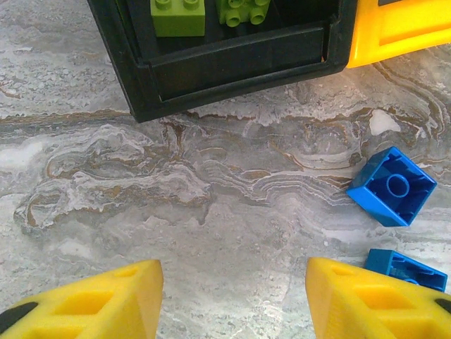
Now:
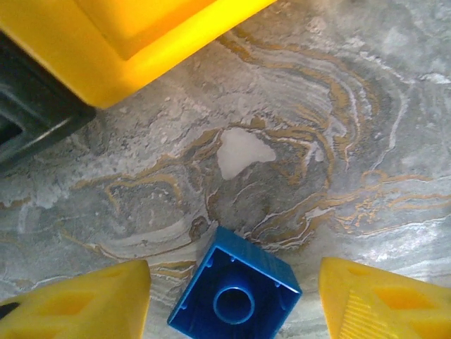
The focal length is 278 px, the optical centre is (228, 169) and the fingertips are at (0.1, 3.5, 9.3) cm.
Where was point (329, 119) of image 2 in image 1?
[428, 117]
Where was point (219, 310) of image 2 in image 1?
[389, 188]
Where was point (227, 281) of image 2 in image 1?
[392, 173]
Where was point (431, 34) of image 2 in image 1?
out of view
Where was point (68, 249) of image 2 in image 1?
[272, 154]
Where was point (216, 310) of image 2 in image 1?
[388, 188]
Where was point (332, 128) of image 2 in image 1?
[430, 122]
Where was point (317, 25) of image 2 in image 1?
[423, 73]
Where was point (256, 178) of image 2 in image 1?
[389, 138]
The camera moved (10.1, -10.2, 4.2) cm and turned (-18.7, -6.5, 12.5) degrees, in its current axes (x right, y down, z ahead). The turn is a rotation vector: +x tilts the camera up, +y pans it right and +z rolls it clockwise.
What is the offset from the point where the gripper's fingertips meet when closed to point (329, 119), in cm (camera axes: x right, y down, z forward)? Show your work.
Same point in image 1: (428, 117)
Lens distortion: small
Without the rotation = (428, 117) rotated by (18.7, 6.5, -12.5) degrees = (488, -60)
Shift in y = -60 - 119 = -179 px
Pixels from centre = -60 - 169 = -229 px
Depth = (focal length × move down - pixels from centre × move ahead) / shift = (278 × (-10.2) - (-229) × 4.2) / (-179) = (-2835.6 - (-961.8)) / (-179) = -1873.8 / (-179) = 10.5 cm
Right of the camera = (x - centre x) × depth / focal length = (329 - 228) × 10.5 / 278 = 3.8 cm
Down from the camera = (y - centre y) × depth / focal length = (119 - 169) × 10.5 / 278 = -1.9 cm
Offset = (right, down, depth) - fingertips = (3.8, -1.9, 10.5) - (0.1, 3.5, 9.3) = (3.7, -5.4, 1.2) cm
Would the fingertips close on that exact spot? no
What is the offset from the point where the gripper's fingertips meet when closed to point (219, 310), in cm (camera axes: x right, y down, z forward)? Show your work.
Same point in image 1: (389, 188)
Lens distortion: small
Without the rotation = (389, 188) rotated by (18.7, 6.5, -12.5) degrees = (435, 49)
Shift in y = 49 - 310 = -261 px
Pixels from centre = 49 - 169 = -120 px
Depth = (focal length × move down - pixels from centre × move ahead) / shift = (278 × (-10.2) - (-120) × 4.2) / (-261) = (-2835.6 - (-504)) / (-261) = -2331.6 / (-261) = 8.9 cm
Right of the camera = (x - centre x) × depth / focal length = (219 - 228) × 8.9 / 278 = -0.3 cm
Down from the camera = (y - centre y) × depth / focal length = (310 - 169) × 8.9 / 278 = 4.5 cm
Offset = (right, down, depth) - fingertips = (-0.3, 4.5, 8.9) - (0.1, 3.5, 9.3) = (-0.4, 1.0, -0.4) cm
Would the fingertips close on that exact spot? yes
